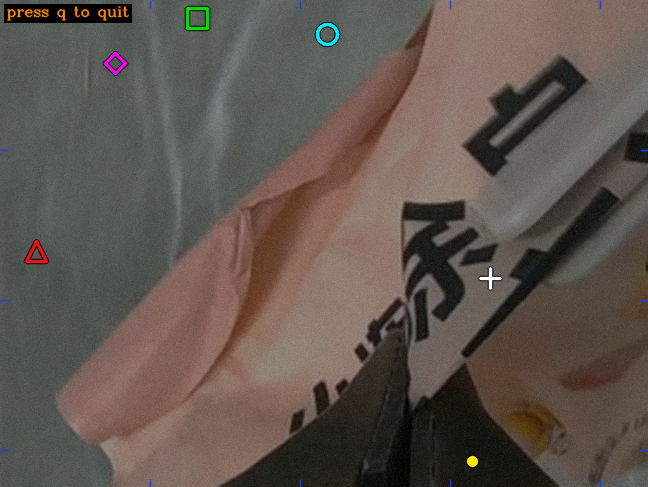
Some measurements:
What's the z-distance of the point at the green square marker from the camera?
About 359 mm.
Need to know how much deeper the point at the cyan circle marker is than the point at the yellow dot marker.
About 238 mm.
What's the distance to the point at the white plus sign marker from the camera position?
About 109 mm.
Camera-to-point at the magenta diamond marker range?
About 386 mm.
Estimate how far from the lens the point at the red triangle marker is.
About 432 mm.
